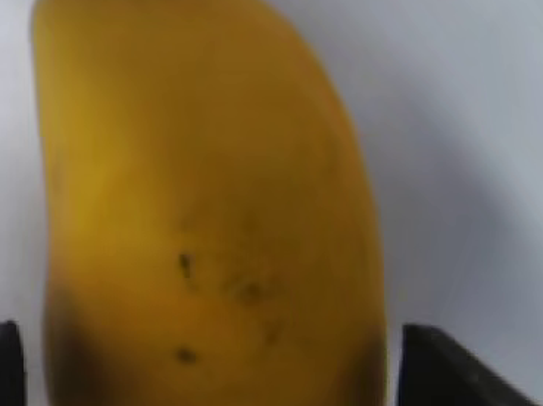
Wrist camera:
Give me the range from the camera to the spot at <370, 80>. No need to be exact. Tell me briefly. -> Close to 0.14 m.
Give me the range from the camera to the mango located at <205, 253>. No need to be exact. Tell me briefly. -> Close to 0.09 m.
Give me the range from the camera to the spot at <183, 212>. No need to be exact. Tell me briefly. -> Close to 0.09 m.
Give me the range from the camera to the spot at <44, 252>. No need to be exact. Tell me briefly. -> Close to 0.14 m.
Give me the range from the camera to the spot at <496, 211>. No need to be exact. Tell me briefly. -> Close to 0.15 m.
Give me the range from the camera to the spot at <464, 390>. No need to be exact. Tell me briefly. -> Close to 0.10 m.
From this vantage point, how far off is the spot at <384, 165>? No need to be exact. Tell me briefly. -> Its depth is about 0.15 m.
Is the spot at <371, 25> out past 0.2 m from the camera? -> No
